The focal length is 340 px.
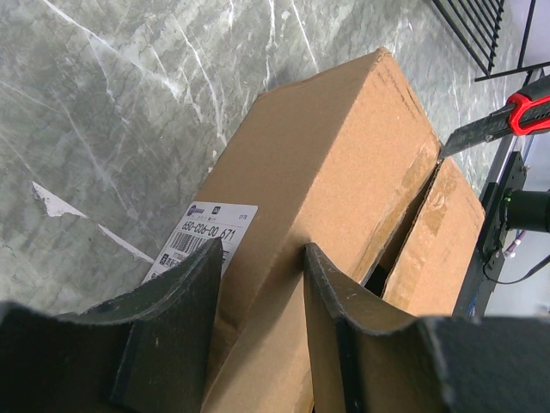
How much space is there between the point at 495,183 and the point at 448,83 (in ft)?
0.68

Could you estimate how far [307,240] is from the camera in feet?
0.48

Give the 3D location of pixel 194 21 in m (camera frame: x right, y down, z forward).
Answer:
(-0.050, -0.117, 0.209)

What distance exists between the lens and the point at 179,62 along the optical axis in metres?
0.21

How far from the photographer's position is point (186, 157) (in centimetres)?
21.4

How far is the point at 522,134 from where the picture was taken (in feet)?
0.66

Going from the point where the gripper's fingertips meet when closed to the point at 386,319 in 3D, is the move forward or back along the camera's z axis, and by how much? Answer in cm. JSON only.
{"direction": "back", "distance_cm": 8.0}

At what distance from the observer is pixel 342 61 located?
0.966 feet

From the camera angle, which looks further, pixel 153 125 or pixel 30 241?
pixel 153 125

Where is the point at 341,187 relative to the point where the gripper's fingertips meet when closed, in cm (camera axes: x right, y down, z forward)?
(3.7, -2.8, 0.5)

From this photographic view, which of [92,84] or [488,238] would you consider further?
[488,238]

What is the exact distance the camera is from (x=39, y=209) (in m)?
0.17

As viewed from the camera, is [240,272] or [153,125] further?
[153,125]

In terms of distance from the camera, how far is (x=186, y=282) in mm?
95

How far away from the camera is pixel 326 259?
0.12 m

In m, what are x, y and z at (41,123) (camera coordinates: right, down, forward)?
(-0.116, -0.042, 0.166)

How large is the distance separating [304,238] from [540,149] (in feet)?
2.41

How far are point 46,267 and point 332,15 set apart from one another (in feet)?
0.91

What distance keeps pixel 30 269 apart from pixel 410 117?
21.1cm

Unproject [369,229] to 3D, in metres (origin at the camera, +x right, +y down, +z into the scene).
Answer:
(0.048, 0.010, 0.171)

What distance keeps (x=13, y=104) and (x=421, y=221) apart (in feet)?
0.72

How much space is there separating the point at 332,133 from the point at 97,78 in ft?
0.42

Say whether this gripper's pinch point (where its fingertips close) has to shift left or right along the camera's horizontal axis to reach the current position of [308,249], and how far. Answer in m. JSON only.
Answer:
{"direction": "right", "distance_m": 0.019}

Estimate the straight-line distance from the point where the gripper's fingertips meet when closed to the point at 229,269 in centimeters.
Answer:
1.7

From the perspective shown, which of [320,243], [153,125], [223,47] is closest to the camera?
[320,243]

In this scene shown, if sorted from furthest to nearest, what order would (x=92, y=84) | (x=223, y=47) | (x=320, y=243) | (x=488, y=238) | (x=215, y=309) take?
(x=488, y=238)
(x=223, y=47)
(x=92, y=84)
(x=320, y=243)
(x=215, y=309)

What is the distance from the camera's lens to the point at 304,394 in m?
0.16
